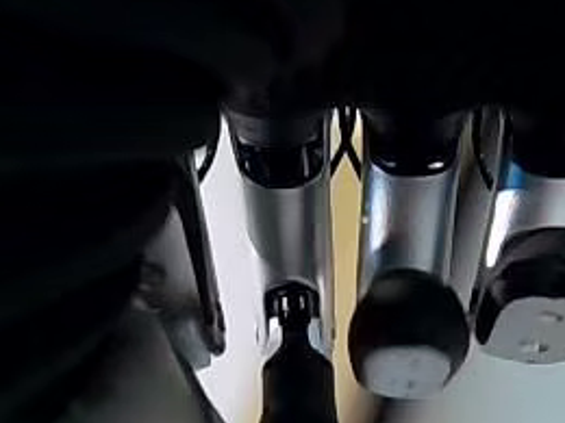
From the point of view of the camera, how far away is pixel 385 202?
0.379 ft

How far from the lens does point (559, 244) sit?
0.337 feet

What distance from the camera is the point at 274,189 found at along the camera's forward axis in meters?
0.112

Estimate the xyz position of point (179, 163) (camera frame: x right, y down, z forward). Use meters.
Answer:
(-0.009, -0.004, 0.063)

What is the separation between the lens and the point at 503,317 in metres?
0.104

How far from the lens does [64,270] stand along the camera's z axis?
2.27 inches

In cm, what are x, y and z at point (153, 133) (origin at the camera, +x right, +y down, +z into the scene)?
(-1.0, -0.6, 5.5)

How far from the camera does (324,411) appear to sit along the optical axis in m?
0.111

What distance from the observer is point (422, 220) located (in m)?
0.115

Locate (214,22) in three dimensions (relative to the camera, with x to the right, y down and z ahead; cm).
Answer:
(-0.5, -1.4, 5.4)

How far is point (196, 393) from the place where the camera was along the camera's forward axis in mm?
77

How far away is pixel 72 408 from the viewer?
65mm
